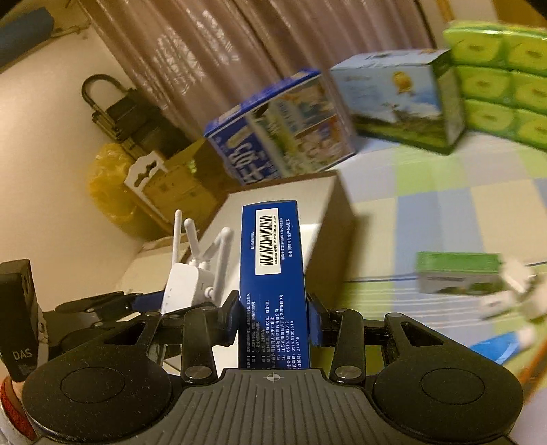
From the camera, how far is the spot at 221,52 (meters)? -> I'd say 1.218 m.
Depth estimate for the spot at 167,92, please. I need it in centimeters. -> 153.5 cm, roughly.
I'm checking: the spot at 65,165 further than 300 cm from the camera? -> No.
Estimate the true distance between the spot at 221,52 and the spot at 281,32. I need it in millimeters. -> Looks like 396 mm.
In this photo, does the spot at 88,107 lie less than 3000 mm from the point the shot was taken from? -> Yes.
